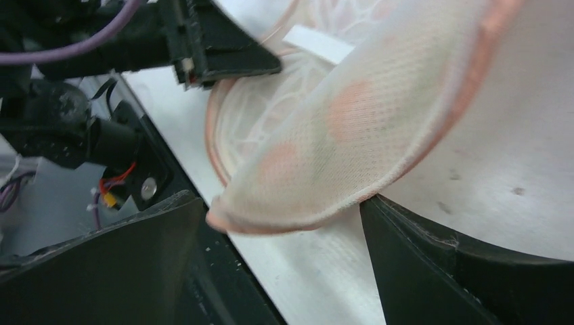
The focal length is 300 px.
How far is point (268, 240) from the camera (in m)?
0.28
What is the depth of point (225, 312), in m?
0.28
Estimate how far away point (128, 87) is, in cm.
49.2
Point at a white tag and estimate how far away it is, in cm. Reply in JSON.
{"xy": [327, 47], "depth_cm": 28.0}
